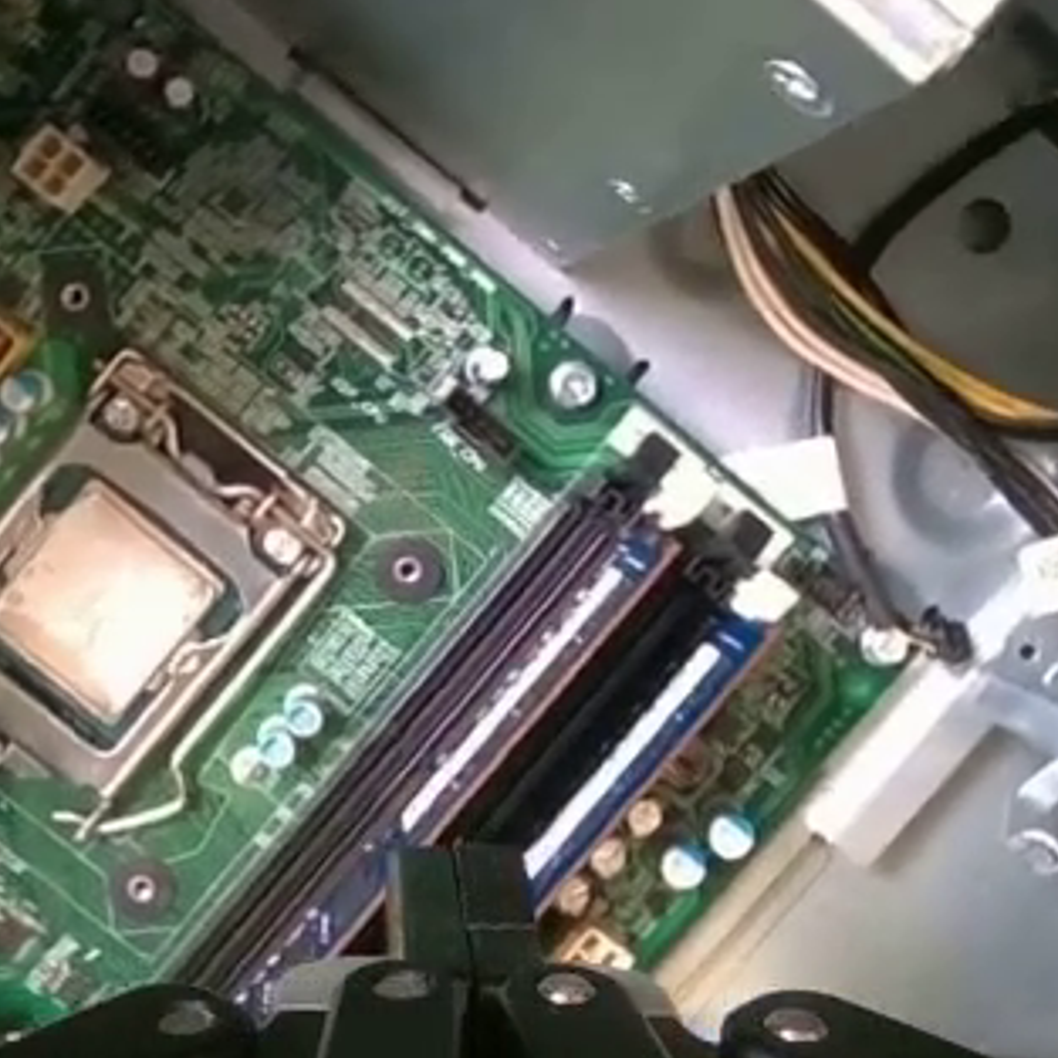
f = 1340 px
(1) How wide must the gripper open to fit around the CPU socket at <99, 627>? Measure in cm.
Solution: approx. 6.7 cm
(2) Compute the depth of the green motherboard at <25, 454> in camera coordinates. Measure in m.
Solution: approx. 0.233 m
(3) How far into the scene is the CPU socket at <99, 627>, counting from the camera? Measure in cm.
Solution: approx. 23.3 cm
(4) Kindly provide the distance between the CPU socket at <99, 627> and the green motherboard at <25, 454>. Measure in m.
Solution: approx. 0.033 m
